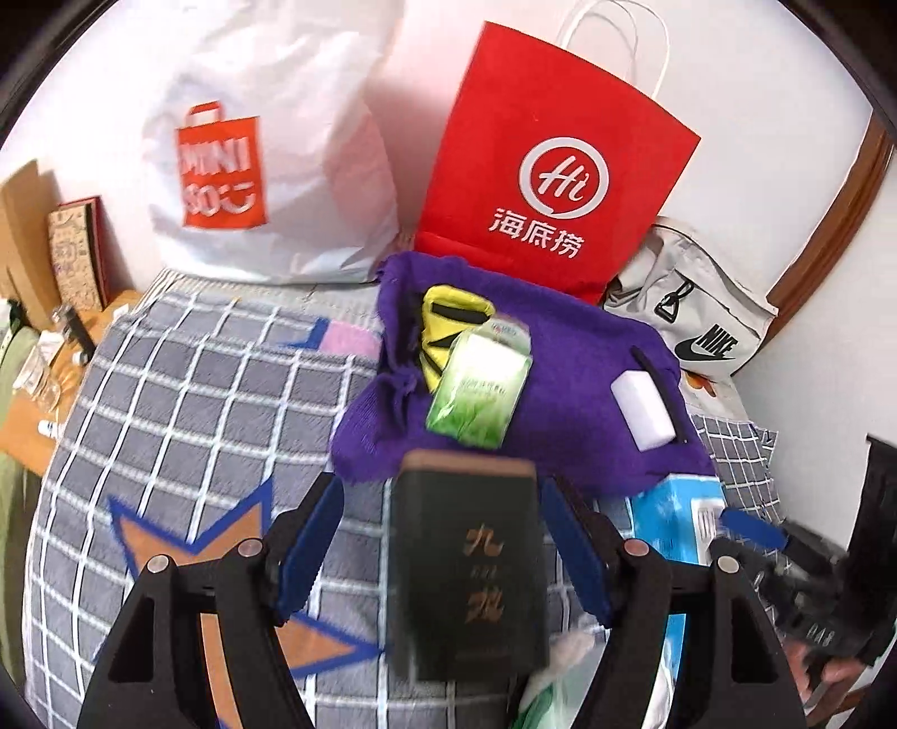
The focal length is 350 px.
Is the white sponge closest to the left or right edge of the photo?
A. right
B. left
A.
If a pan meant to centre the white MINISO bag near column 269, row 178 went the right way but far too far, which edge of the view would the white MINISO bag near column 269, row 178 drift toward, left or right?
A. left
B. right
B.
Would a left-to-right scan of this photo reach the green tissue pack before the white sponge?
A. no
B. yes
B.
